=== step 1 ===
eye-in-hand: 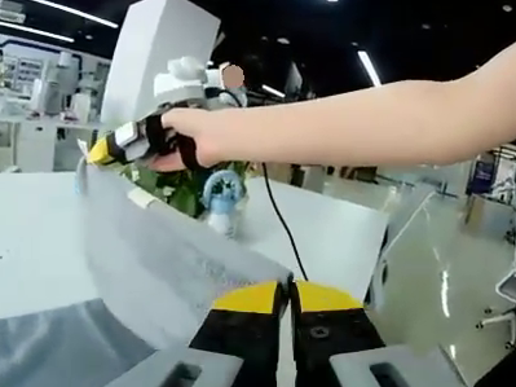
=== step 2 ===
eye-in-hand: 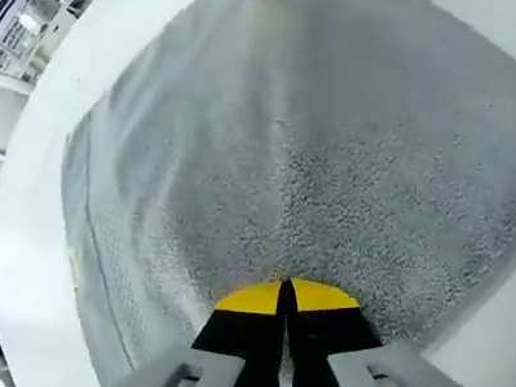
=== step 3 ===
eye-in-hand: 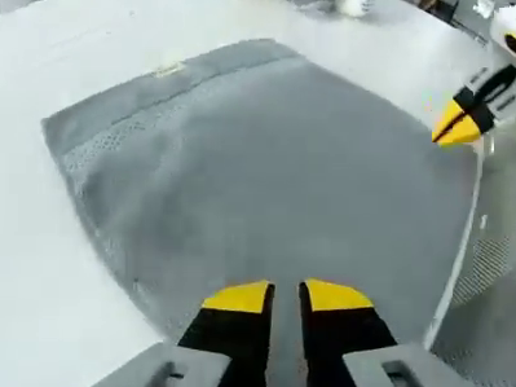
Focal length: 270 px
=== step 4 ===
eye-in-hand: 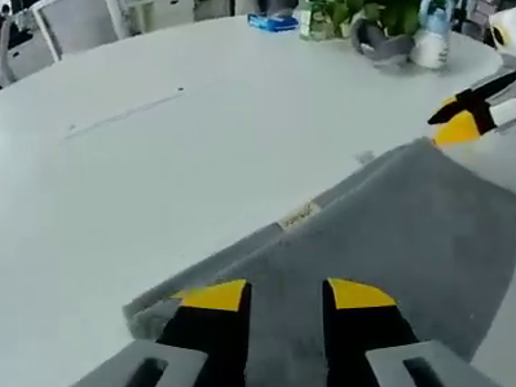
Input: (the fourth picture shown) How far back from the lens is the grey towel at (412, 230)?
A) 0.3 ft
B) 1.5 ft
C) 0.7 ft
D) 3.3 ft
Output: C
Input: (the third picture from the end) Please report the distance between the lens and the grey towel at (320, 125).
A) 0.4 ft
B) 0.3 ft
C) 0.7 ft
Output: A
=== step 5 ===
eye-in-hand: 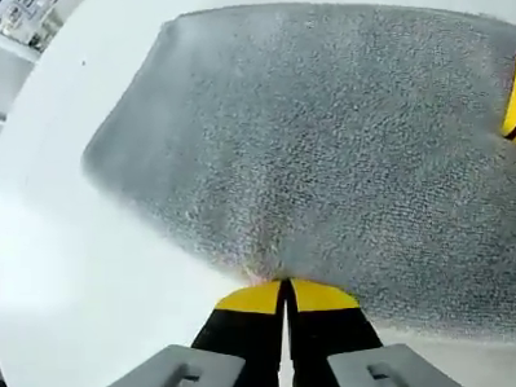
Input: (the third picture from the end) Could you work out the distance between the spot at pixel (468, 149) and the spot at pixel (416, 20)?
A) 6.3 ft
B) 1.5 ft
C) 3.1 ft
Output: C
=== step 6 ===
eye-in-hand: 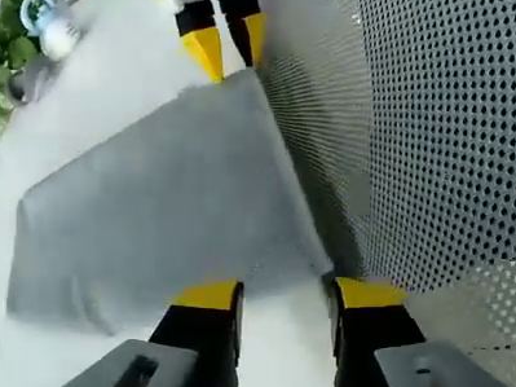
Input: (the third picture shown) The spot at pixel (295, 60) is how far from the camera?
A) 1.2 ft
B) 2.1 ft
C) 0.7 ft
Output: A
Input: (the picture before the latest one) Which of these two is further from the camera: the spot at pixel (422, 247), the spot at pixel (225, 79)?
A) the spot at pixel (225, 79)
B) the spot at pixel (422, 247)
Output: A
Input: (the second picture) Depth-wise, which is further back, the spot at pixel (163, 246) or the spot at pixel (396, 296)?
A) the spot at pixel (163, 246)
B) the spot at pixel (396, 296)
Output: A
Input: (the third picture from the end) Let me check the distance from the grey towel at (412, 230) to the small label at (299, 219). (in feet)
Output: 0.3 ft.
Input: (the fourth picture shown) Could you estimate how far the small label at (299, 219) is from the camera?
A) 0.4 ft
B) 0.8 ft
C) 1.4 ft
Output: B
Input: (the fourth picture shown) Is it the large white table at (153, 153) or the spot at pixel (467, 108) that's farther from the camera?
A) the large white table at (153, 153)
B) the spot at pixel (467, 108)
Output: A
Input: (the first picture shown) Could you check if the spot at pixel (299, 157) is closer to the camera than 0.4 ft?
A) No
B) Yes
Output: A
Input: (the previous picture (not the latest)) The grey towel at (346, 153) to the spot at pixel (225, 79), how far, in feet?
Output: 0.3 ft.
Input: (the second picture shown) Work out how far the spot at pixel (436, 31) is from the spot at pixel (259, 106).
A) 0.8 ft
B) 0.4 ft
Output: B
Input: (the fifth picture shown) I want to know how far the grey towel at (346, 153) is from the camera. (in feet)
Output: 0.4 ft.
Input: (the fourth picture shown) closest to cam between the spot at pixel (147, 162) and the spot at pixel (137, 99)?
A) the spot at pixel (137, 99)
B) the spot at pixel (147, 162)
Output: B
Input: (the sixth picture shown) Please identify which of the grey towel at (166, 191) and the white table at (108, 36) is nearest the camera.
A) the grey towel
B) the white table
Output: A
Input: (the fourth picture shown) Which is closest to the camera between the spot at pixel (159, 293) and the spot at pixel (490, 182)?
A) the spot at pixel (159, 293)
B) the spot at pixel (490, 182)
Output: A
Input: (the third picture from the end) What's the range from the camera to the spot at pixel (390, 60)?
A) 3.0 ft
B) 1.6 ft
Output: B
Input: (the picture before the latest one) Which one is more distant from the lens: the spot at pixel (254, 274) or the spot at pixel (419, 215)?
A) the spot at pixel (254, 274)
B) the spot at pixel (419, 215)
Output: A
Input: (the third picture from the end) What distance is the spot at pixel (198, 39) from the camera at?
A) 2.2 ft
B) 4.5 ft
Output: A
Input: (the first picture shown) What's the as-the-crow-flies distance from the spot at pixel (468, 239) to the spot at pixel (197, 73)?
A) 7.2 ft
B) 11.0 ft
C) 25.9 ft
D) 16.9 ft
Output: D
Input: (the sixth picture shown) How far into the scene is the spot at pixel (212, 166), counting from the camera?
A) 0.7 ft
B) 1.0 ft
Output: A
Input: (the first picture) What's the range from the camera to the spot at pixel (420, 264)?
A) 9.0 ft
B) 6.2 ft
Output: A
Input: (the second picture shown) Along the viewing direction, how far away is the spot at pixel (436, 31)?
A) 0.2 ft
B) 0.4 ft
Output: B
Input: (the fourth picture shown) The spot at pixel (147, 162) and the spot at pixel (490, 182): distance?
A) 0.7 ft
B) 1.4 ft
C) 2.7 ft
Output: B
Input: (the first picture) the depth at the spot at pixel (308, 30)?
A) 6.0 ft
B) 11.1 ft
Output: B
